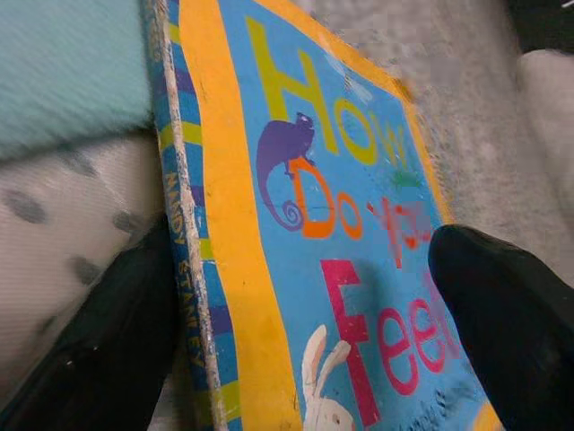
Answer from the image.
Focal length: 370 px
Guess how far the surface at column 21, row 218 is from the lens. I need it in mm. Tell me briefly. Approximately 70 mm.
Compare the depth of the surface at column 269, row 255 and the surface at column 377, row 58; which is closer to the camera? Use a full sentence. The surface at column 269, row 255 is closer to the camera.
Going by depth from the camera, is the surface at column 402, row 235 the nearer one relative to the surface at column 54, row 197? no
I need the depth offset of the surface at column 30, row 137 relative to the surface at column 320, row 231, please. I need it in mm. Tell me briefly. Depth difference is -40 mm.
